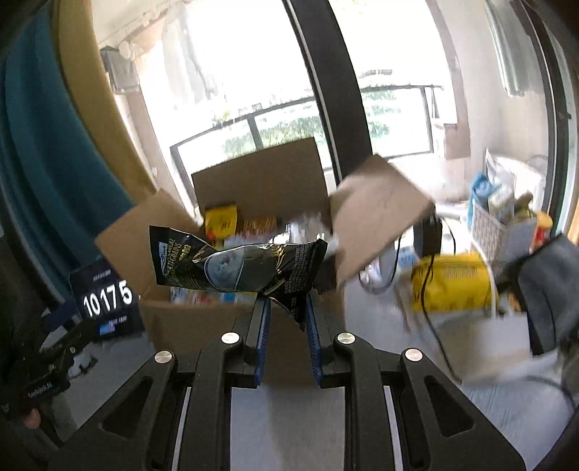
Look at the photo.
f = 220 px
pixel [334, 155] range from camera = 38.6 cm.
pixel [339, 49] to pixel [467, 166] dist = 205.7 cm.
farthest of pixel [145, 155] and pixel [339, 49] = Pixel [145, 155].
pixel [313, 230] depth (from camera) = 28.7 cm.
